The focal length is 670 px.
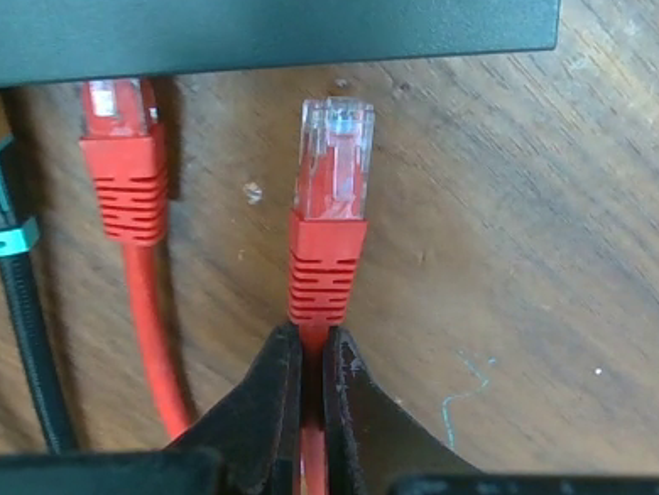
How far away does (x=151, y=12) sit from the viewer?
0.096 metres

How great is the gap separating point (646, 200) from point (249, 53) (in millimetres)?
88

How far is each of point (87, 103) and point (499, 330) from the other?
0.099 metres

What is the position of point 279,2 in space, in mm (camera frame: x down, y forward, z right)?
(-35, 96, -7)

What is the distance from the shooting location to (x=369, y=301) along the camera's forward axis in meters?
0.149

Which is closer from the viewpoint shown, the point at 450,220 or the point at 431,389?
the point at 450,220

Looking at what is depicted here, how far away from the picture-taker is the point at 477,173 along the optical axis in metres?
0.135

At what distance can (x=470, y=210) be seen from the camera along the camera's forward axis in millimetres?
139

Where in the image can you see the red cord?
(311, 482)

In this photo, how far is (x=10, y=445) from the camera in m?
0.170

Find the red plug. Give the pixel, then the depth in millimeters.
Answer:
[330,203], 118 millimeters

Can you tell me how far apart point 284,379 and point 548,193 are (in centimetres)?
6.7

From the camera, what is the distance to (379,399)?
102mm

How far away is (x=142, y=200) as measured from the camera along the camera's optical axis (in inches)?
4.81

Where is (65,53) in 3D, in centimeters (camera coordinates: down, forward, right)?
(-2.9, 9.8, -3.9)

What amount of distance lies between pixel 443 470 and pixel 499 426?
3.71 inches

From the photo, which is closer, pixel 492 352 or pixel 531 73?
pixel 531 73

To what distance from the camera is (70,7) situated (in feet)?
0.313

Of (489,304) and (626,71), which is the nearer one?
(626,71)
